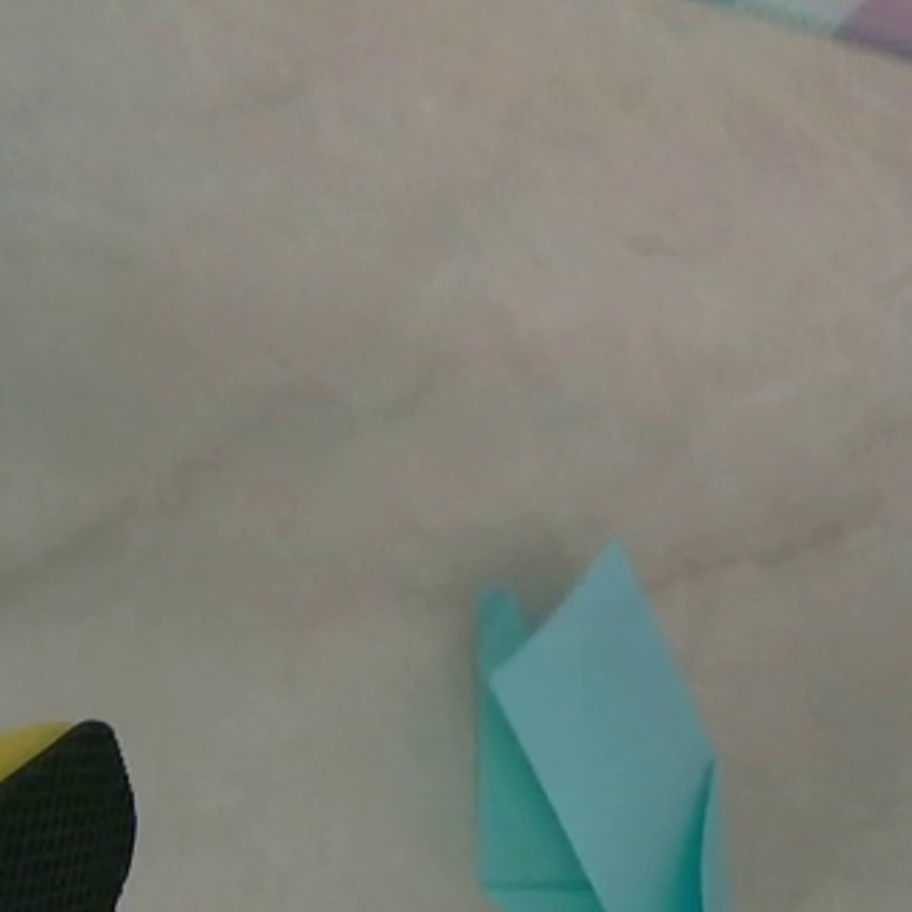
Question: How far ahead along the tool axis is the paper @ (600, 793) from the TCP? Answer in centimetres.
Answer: 18.4

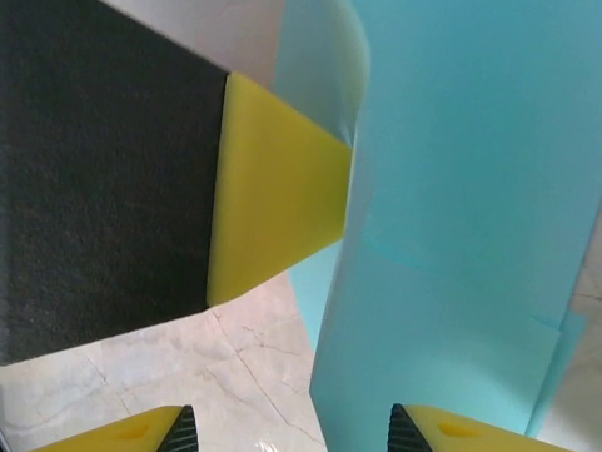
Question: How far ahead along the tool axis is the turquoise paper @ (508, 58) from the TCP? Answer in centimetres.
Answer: 3.8

